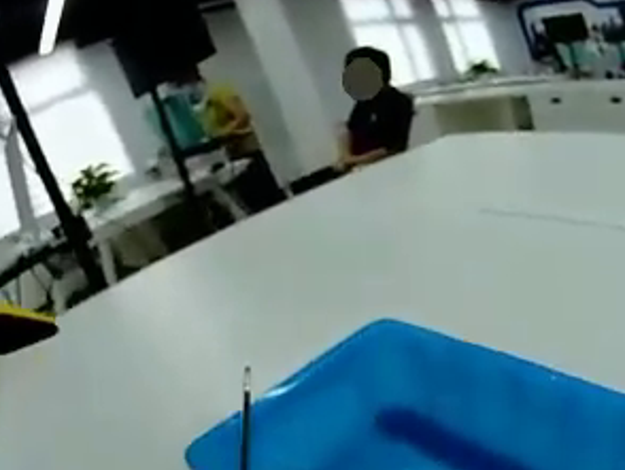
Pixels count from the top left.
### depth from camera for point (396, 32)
About 555.7 cm.

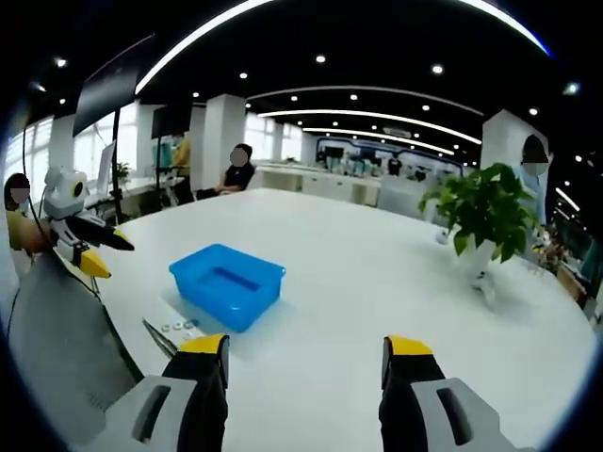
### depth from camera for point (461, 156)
About 374.8 cm.

